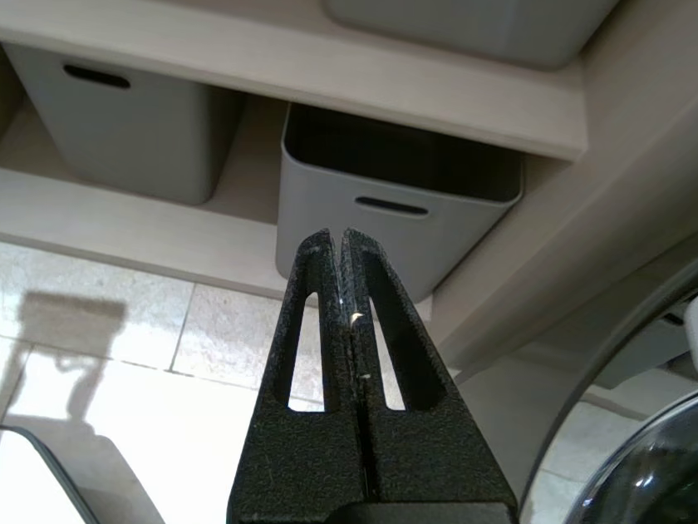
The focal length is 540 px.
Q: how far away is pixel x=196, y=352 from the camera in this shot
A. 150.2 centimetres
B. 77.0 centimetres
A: B.
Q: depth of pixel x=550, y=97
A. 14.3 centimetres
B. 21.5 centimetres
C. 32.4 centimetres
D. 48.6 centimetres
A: D.
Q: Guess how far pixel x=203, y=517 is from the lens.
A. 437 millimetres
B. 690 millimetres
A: B.
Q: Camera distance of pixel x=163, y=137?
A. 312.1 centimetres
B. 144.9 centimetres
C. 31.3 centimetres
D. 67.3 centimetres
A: D.
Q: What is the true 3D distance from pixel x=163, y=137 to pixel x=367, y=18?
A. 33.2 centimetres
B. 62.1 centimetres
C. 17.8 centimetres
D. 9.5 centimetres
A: A.
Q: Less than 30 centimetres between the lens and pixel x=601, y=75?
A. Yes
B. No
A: B.
